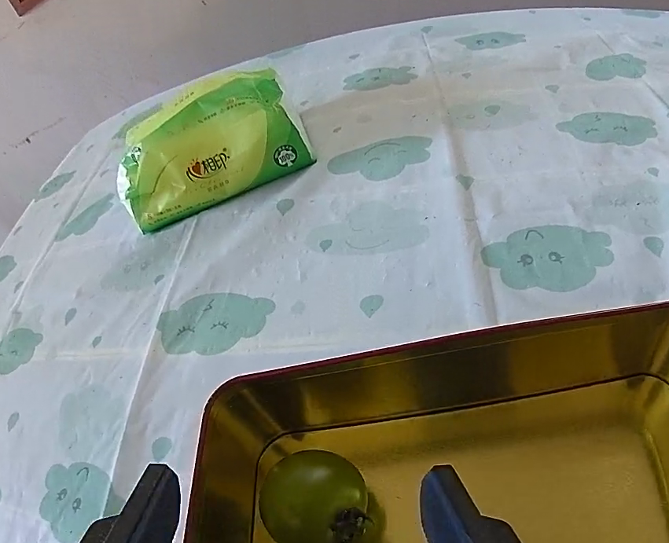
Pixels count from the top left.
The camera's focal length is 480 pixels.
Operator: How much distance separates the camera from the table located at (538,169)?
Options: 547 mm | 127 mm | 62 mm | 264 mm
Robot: 264 mm
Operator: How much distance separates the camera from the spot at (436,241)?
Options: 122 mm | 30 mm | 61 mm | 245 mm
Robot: 245 mm
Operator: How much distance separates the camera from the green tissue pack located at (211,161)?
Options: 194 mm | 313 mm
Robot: 313 mm
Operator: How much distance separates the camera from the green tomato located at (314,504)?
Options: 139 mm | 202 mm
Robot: 139 mm
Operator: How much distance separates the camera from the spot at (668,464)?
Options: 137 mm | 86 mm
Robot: 137 mm
